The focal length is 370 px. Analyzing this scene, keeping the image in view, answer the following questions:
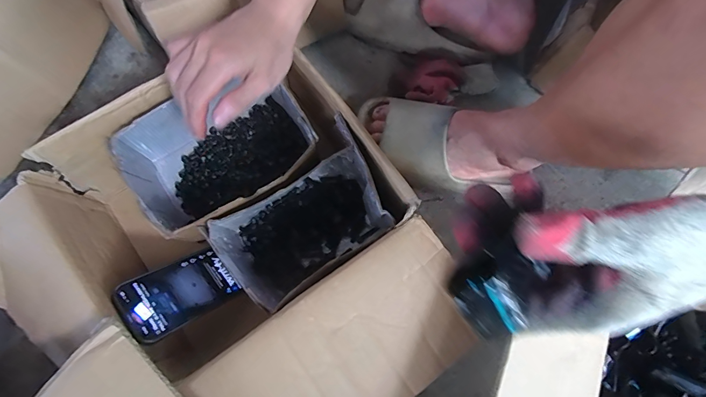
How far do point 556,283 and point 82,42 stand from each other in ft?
2.23

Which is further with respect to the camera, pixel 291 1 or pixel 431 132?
pixel 431 132

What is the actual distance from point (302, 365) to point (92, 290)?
0.720 ft

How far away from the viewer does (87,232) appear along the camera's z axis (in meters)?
0.42

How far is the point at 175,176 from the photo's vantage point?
0.52m

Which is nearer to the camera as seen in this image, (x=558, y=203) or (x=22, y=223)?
(x=22, y=223)

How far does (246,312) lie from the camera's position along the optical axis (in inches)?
18.59

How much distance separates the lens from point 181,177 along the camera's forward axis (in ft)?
1.68

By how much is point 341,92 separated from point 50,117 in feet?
1.40

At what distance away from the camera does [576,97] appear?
25.0cm

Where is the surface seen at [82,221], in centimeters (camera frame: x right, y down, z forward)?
(-31.6, 2.7, 43.2)

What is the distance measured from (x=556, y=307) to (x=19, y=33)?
0.67 metres

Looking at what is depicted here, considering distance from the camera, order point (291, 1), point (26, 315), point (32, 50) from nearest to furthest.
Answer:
point (291, 1), point (26, 315), point (32, 50)

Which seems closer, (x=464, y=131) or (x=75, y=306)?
(x=75, y=306)

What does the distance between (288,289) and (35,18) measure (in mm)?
495

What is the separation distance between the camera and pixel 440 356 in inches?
13.97

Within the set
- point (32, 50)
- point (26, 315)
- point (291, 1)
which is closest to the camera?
point (291, 1)

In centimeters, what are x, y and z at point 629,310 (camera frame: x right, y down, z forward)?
(14.7, 5.9, 19.6)

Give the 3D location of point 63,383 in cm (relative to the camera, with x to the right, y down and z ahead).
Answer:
(-24.9, 15.9, 32.0)

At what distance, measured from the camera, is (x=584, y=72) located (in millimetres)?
249

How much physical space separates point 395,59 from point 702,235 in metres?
0.49

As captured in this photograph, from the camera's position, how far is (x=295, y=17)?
36.2cm

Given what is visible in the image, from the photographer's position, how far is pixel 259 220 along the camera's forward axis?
19.67 inches
